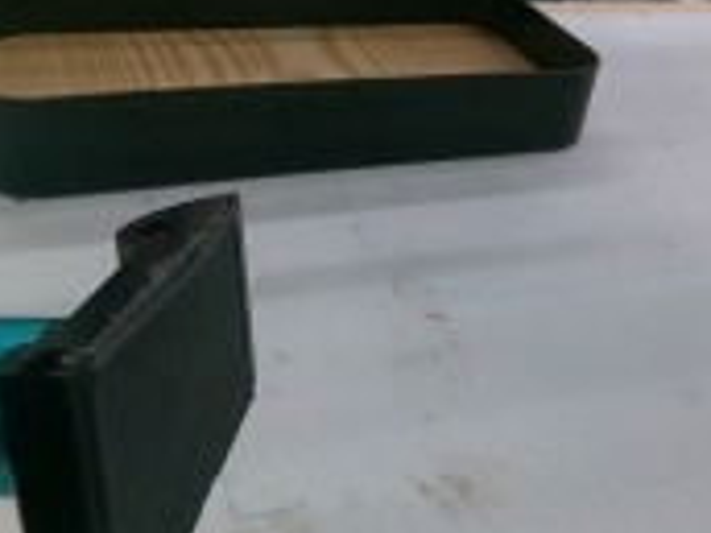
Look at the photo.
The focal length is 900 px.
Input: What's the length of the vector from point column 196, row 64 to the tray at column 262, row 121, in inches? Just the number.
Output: 2.7
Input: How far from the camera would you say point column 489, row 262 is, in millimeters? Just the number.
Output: 258
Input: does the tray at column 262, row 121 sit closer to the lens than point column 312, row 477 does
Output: no
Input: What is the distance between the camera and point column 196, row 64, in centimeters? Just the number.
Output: 33.0
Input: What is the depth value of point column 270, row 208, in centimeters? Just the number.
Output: 27.4
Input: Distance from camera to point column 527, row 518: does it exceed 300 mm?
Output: no
